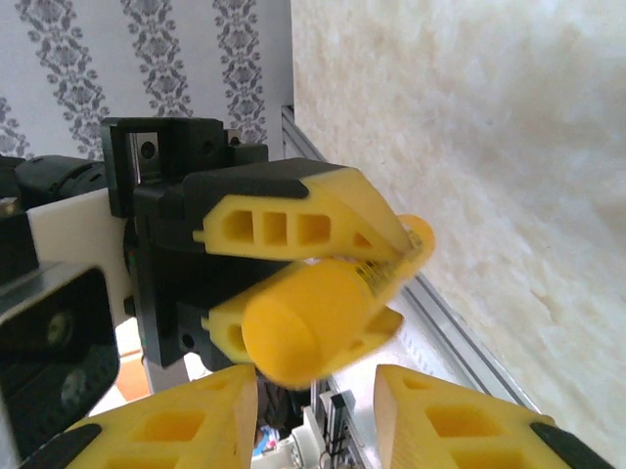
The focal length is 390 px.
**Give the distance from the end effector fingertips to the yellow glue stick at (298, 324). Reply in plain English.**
The yellow glue stick at (298, 324) lies roughly 0.6 inches from the fingertips.

